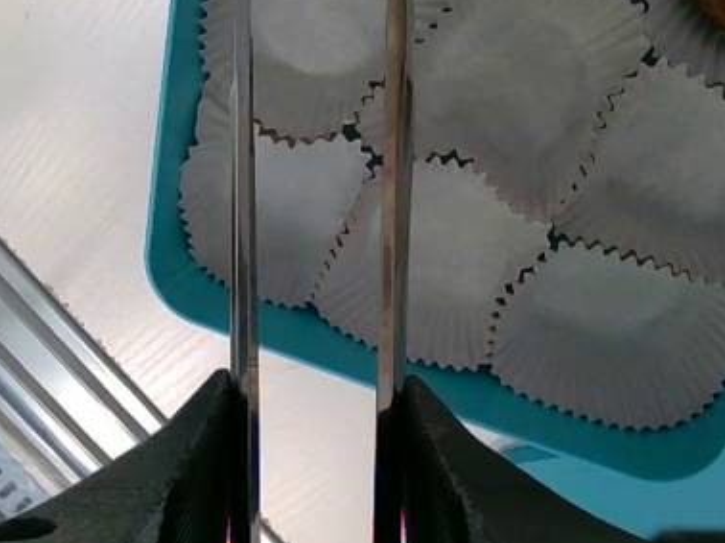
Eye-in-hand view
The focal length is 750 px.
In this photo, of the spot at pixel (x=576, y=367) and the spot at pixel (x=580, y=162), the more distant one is the spot at pixel (x=576, y=367).
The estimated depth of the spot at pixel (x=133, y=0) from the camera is 0.265 m.
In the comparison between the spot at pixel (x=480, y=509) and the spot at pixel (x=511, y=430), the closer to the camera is the spot at pixel (x=480, y=509).
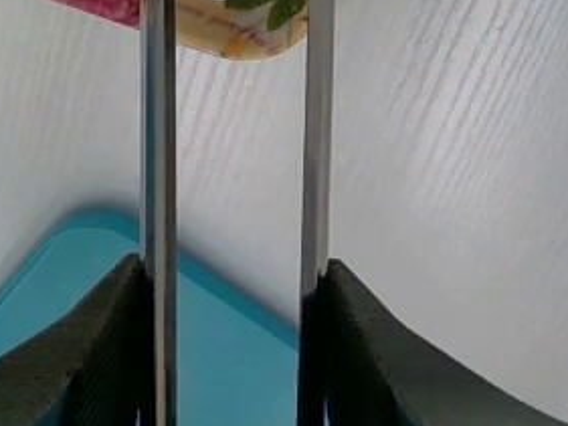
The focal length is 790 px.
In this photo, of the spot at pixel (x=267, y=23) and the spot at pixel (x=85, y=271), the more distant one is the spot at pixel (x=85, y=271).
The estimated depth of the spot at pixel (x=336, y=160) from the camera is 0.252 m.
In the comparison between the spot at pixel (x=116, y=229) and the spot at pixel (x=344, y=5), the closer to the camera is the spot at pixel (x=344, y=5).
